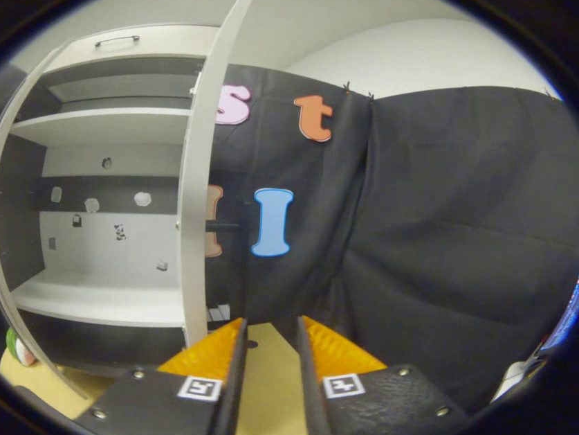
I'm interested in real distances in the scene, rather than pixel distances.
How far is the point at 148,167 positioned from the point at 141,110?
0.256m

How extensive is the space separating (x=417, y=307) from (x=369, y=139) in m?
0.941

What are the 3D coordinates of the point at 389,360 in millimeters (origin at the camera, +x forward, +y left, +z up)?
(757, -490, -742)

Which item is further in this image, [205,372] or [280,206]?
[280,206]

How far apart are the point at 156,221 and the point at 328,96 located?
1.060 metres

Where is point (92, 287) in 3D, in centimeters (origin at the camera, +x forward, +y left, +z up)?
(40.3, 54.5, -21.6)

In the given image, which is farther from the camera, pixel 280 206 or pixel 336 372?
pixel 280 206

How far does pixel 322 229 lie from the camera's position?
1.038 m

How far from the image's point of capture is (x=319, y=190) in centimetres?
103.9

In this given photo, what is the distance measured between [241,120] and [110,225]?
0.698 m

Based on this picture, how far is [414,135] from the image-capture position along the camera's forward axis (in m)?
0.841

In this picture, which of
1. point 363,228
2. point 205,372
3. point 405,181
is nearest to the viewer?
point 205,372

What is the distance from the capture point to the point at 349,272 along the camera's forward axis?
1082 millimetres

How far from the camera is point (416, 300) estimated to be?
73.8 cm

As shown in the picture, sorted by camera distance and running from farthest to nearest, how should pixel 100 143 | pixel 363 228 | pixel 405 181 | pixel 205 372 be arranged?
pixel 363 228, pixel 405 181, pixel 100 143, pixel 205 372

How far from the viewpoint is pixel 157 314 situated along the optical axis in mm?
411

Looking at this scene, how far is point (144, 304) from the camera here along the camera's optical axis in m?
0.439

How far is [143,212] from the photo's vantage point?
51.8 cm

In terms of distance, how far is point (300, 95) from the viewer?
3.157 feet

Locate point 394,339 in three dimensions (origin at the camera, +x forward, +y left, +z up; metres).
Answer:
(0.771, -0.488, -0.604)

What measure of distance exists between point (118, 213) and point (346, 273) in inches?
41.26

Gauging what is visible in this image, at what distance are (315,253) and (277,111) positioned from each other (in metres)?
0.788

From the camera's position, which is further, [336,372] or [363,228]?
[363,228]
